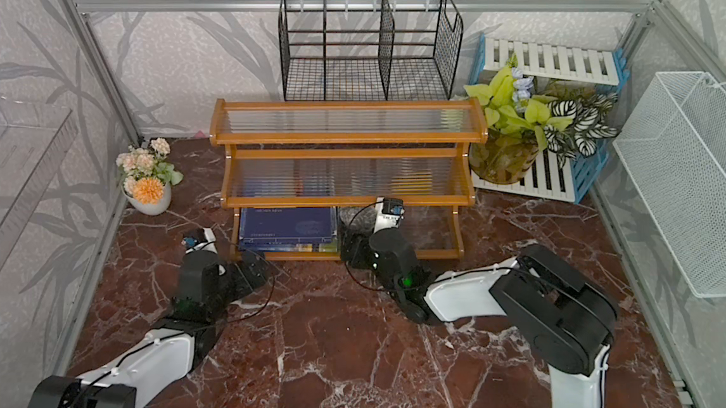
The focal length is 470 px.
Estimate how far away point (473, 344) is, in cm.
88.8
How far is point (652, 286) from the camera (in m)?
1.002
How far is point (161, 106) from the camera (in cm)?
120.0
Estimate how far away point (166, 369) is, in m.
0.575
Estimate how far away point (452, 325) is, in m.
0.907
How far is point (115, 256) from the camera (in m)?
1.009
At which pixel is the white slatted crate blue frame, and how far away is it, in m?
(550, 68), 0.987 m
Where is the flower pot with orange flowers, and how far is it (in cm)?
(147, 180), 99.7 cm
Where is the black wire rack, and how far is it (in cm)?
(335, 45), 107.1 cm
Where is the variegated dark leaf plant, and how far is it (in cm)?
(586, 108), 91.3 cm
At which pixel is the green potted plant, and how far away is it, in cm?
(509, 149), 107.3 cm
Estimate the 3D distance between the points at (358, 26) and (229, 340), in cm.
71.0
